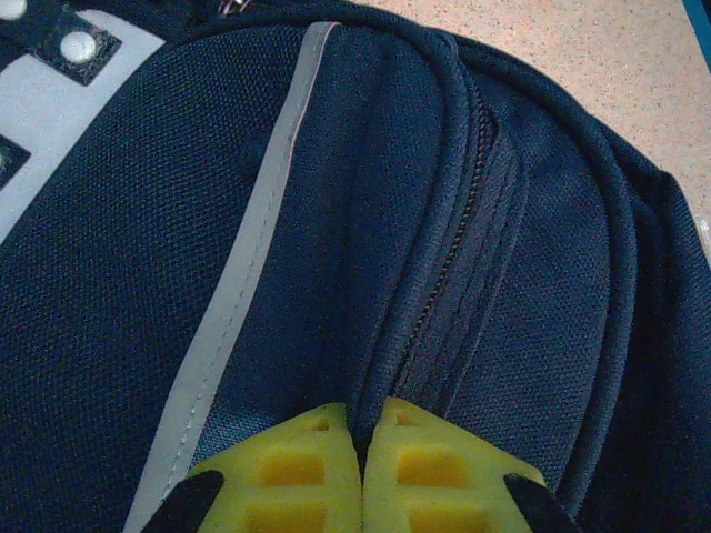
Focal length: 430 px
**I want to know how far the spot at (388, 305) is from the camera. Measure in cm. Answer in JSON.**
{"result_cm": 8.5}

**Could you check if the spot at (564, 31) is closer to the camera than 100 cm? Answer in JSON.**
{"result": true}

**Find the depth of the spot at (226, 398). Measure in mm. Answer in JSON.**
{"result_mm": 98}

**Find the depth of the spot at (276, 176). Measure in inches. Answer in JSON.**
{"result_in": 4.1}

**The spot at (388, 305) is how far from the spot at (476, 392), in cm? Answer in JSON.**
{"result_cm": 3.4}

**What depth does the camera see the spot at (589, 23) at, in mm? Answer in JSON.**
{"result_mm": 430}

